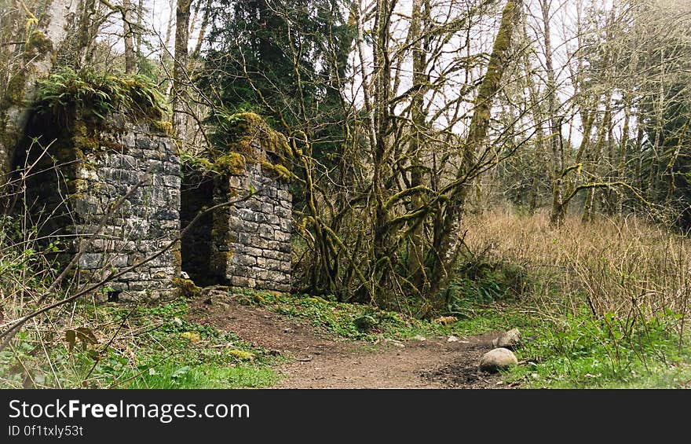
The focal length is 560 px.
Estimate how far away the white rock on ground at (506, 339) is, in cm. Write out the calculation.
Edge pixels: (492, 340), (521, 340)
True size ≈ 34.5 cm
Size in pixels = 521 - 492 = 29 px
Depth = focal length * true size / size in pixels = 560 * 34.5 / 29 = 666.2 cm
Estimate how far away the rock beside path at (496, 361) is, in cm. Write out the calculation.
Edge pixels: (478, 367), (515, 354)
True size ≈ 39.7 cm
Size in pixels = sqrt((515 - 478)^2 + (367 - 354)^2) = 39 px
Depth = focal length * true size / size in pixels = 560 * 39.7 / 39 = 570.1 cm
